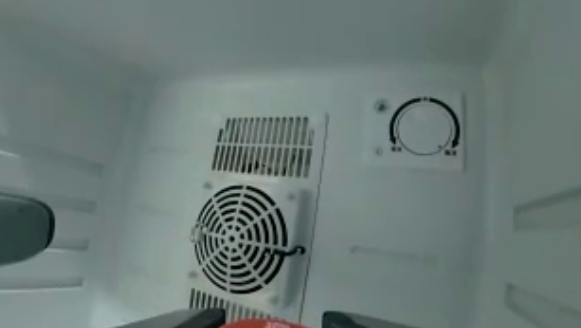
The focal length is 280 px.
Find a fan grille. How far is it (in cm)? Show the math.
Location: (250, 237)
Opposite edges: (217, 192), (265, 287)
Apparent size = √((265 − 217)² + (287 − 192)²) = 106 px
True size ≈ 8.7 cm
Depth = focal length × true size ÷ apparent size = 280 × 8.7 ÷ 106 = 23.0 cm
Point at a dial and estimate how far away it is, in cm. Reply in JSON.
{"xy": [426, 129], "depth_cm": 18.4}
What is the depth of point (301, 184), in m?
0.215
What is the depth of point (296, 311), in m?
0.194
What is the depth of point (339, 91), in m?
0.217
